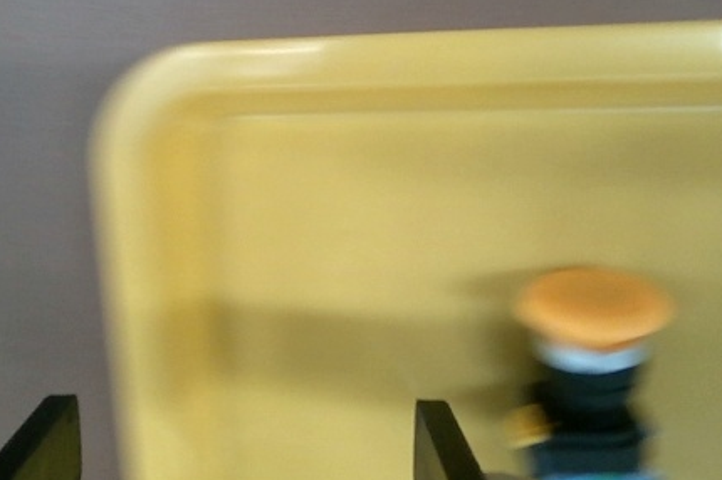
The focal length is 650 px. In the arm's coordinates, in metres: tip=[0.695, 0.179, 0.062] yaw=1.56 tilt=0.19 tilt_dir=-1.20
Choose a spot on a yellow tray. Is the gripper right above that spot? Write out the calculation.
Yellow tray: pixel (329, 210)
Going straight down, the gripper lands at: (292, 326)
Error right in the image ≈ 0.014 m
Error up in the image ≈ 0.042 m
Image right, in the arm's axes = (cos(yaw), sin(yaw)) = (cos(1.56), sin(1.56)) = (0.011, 1.000)
Image up, in the arm's axes = (-sin(yaw), cos(yaw)) = (-1.000, 0.011)
Move = error right × image right + error up × image up = 0.014 × (0.011, 1.000) + 0.042 × (-1.000, 0.011) = (-0.042, 0.014) m
Target = tip + move = (0.695, 0.179) + (-0.042, 0.014) = (0.653, 0.193) m
Length of the move = √((-0.042)² + 0.014²) = 0.044 m
Lined up (within 0.02 m)? 0.044 ≥ 0.02, so no
